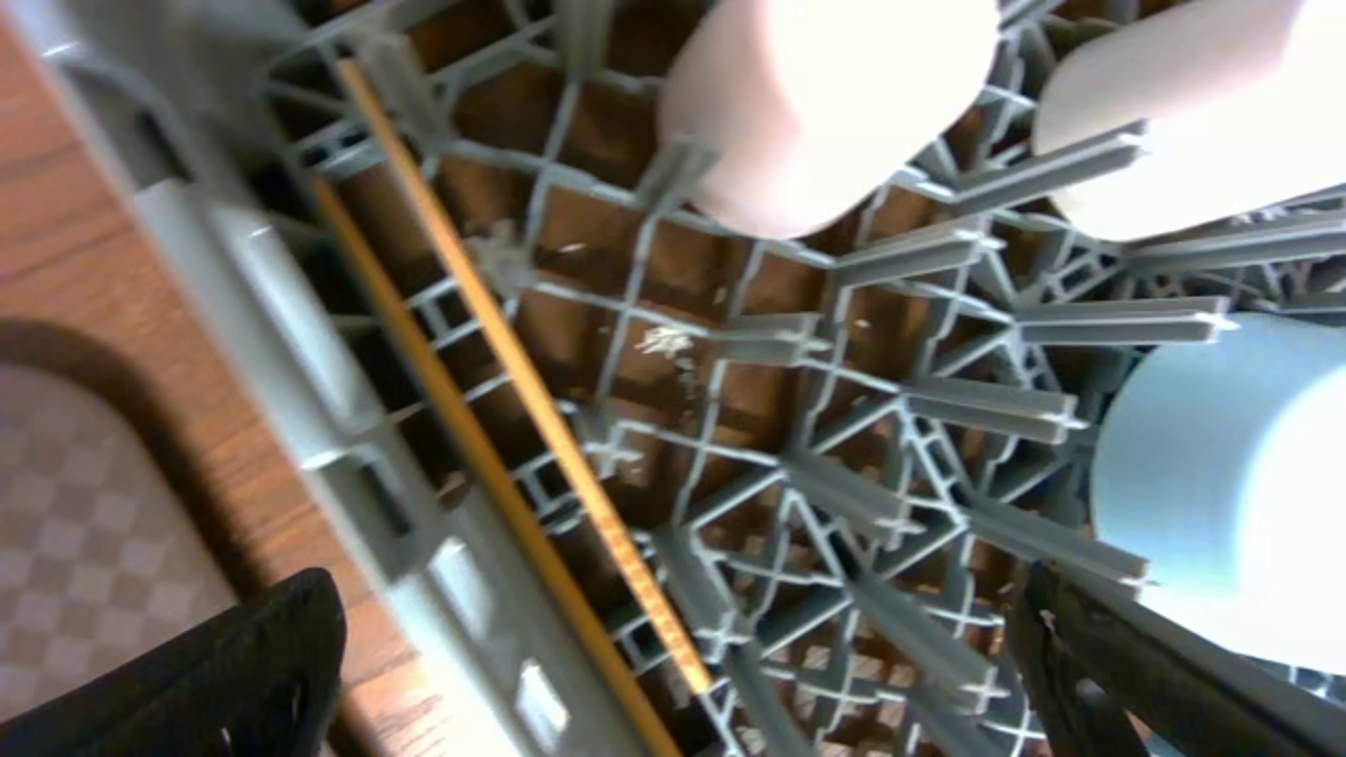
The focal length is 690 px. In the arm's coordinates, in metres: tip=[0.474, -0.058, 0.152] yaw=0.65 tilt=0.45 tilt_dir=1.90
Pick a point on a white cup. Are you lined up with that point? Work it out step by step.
White cup: at (1222, 438)
Where the gripper would land: (605, 476)
Offset right in the picture ≈ 0.180 m
Offset up in the picture ≈ 0.018 m
Picture right, in the arm's axes = (cos(yaw), sin(yaw)) = (cos(0.65), sin(0.65)) = (0.796, 0.605)
Picture up, in the arm's axes = (-sin(yaw), cos(yaw)) = (-0.605, 0.796)
Move = offset right × picture right + offset up × picture up = 0.180 × (0.796, 0.605) + 0.018 × (-0.605, 0.796) = (0.132, 0.123) m
Target = tip + move = (0.474, -0.058) + (0.132, 0.123) = (0.606, 0.065) m
Distance to move = √(0.132² + 0.123²) = 0.180 m
Lined up (within 0.02 m)? 0.180 ≥ 0.02, so no
